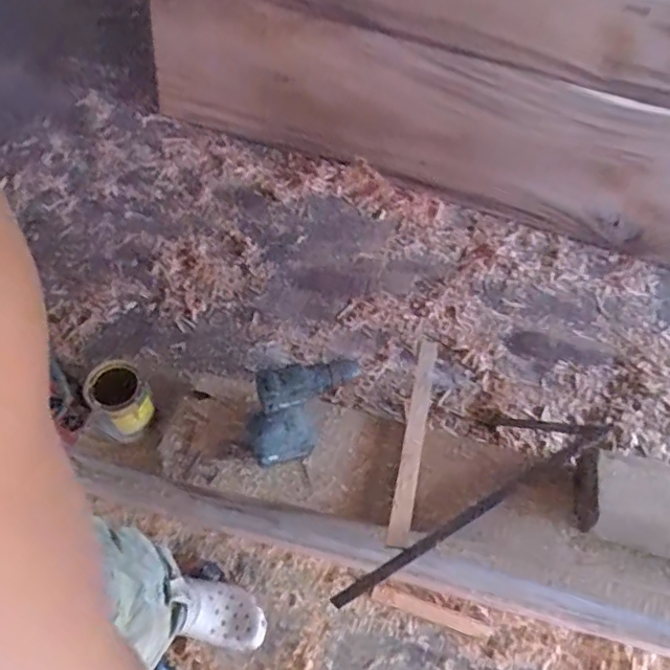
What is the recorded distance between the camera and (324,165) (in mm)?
1839

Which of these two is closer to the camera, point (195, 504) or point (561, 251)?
point (195, 504)

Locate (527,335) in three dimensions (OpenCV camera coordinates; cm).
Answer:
(51.4, 0.1, 159.5)

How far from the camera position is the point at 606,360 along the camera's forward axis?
61.25 inches

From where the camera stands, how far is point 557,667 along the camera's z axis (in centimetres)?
120.6

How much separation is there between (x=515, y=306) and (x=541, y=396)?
0.862 feet

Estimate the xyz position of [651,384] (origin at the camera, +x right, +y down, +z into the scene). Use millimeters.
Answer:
(804, 126, 1515)

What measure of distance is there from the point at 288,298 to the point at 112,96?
1028 mm

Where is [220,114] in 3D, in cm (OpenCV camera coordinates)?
(-37.0, -71.2, 192.6)

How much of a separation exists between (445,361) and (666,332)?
2.009 feet

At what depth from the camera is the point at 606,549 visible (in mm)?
1015

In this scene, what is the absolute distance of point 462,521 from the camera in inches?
40.83

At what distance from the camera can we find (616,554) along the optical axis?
101.1 centimetres

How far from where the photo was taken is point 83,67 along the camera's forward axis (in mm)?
2098

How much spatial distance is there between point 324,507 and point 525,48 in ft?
3.877

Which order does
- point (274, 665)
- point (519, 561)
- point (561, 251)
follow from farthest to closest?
point (561, 251)
point (274, 665)
point (519, 561)

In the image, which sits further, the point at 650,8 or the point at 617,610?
the point at 650,8

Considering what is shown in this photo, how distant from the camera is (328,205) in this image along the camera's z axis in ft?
5.963

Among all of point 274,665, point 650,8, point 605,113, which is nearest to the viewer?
point 274,665

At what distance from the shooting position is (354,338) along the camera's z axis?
157.4cm

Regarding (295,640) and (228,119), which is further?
(228,119)

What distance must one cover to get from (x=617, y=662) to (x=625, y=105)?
48.41 inches

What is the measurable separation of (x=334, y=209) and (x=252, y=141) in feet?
1.192
